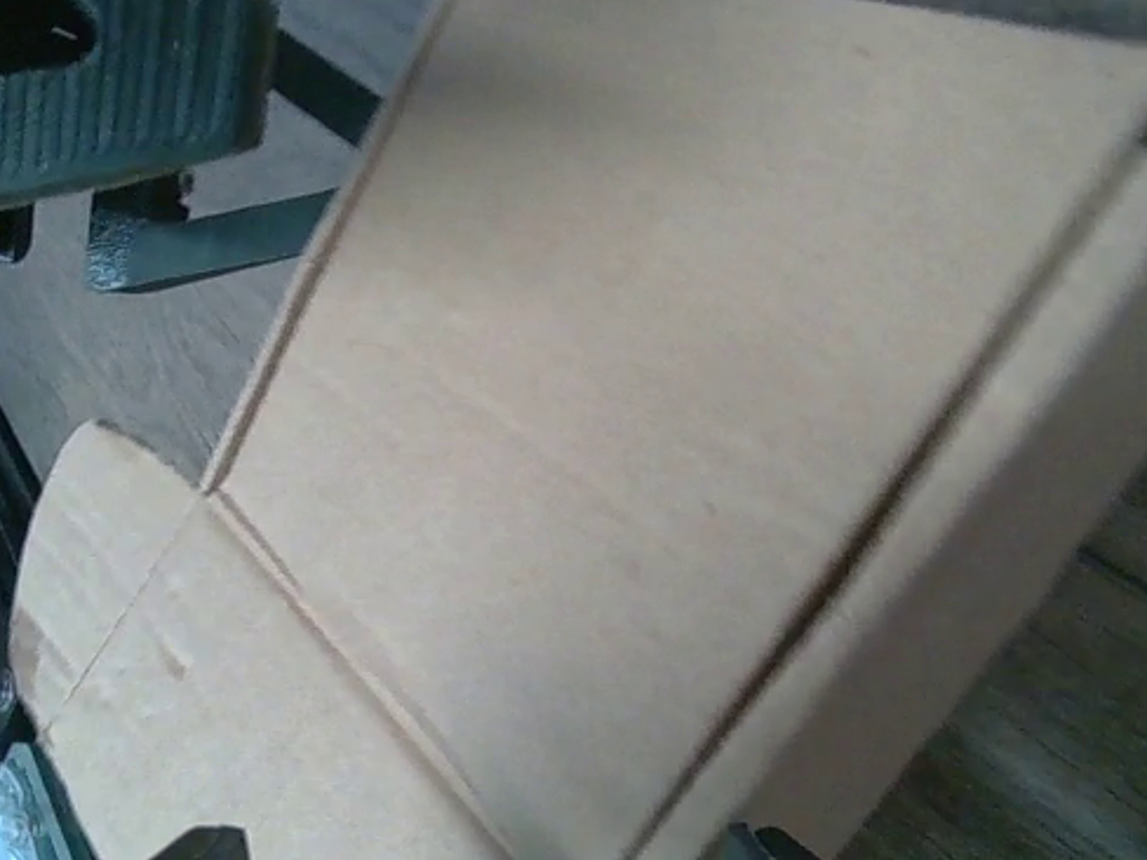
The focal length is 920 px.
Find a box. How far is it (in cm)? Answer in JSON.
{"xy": [734, 337], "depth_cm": 10.6}
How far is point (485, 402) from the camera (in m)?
0.13
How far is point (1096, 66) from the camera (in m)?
0.09
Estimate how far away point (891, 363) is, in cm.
9.4
